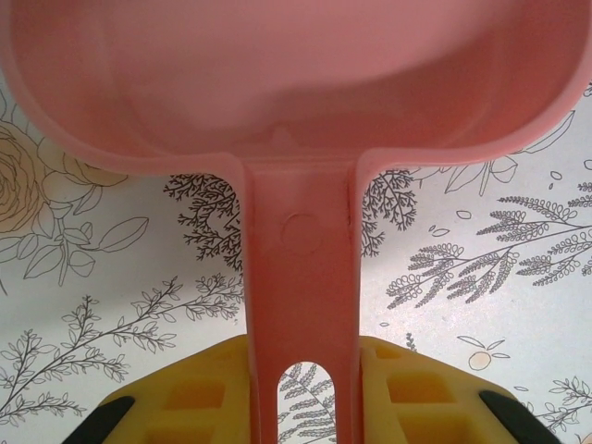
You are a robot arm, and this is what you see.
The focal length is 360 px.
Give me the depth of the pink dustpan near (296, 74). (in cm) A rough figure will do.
11 centimetres or so.

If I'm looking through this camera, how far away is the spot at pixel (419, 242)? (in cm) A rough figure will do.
Looks like 13 centimetres.

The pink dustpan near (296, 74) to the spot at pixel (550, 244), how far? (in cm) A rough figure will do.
I get 11 centimetres.

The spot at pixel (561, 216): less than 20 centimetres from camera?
yes

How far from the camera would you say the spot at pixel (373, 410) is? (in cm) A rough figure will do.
6 centimetres or so.

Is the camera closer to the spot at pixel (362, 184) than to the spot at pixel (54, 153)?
yes

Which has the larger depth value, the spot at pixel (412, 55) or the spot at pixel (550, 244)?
The spot at pixel (550, 244).

